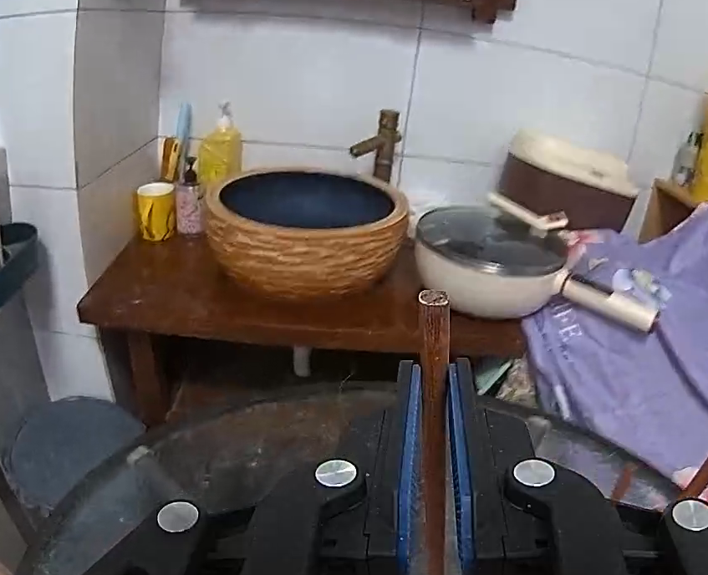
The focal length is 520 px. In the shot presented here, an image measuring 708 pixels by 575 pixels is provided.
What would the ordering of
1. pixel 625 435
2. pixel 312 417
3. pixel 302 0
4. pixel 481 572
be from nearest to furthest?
pixel 481 572, pixel 312 417, pixel 625 435, pixel 302 0

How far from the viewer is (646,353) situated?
2.563 ft

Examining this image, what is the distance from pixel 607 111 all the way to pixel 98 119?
1.14 meters

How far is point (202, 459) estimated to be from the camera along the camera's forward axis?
1.850 ft

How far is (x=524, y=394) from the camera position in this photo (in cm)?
87.4

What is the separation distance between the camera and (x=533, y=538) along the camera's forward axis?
6.8cm

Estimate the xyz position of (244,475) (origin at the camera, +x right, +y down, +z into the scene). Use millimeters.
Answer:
(-129, 212, 549)

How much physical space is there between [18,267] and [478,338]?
30.73 inches

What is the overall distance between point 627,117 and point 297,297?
3.050ft

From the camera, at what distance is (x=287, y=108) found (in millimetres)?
1112

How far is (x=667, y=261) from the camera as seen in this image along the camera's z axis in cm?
95.9

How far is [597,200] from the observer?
959 millimetres

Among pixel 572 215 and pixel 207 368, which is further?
pixel 207 368

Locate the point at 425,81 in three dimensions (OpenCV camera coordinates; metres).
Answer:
(0.154, -0.463, 1.084)

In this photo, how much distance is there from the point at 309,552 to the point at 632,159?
1365 mm

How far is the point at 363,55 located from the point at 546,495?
1.12 meters

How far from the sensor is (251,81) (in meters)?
1.08

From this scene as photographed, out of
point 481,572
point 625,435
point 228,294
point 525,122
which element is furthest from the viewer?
point 525,122

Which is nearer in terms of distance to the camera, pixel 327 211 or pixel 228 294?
pixel 228 294

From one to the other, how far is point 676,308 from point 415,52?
30.45 inches

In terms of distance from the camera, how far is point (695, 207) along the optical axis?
102.8 cm

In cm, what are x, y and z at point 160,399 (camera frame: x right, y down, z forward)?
(-37.4, 21.8, 92.4)

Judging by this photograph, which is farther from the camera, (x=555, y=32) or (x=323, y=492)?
(x=555, y=32)
